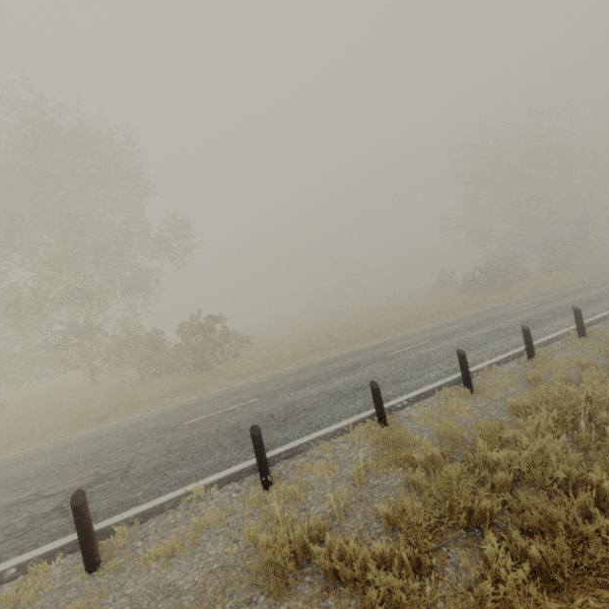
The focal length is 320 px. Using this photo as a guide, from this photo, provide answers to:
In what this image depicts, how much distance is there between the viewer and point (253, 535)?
4.25m

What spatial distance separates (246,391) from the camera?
1122 cm

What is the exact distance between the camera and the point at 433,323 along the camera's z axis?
18.9 metres

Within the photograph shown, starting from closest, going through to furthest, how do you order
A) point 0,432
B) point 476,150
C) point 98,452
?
point 98,452 → point 0,432 → point 476,150

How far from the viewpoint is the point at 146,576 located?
4020mm

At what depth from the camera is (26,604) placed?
3928 mm

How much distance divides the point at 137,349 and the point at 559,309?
69.8 ft

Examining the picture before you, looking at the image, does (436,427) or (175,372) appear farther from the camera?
(175,372)

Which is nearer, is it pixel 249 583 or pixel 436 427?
pixel 249 583

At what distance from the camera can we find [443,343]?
39.3ft

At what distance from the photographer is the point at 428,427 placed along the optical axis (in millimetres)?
6287

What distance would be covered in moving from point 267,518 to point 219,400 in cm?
666

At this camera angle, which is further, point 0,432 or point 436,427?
point 0,432

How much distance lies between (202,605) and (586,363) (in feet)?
29.0

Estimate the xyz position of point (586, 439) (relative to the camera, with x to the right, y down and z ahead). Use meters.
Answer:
(4.15, 1.98, 4.62)

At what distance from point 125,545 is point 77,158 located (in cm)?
1972

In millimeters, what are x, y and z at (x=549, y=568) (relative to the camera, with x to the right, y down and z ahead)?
(2356, 2539, 3026)

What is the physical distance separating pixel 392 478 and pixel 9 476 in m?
9.37

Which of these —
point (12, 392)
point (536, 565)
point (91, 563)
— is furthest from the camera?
point (12, 392)

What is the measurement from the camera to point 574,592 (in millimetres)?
2936

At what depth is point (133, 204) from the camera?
23.4 meters
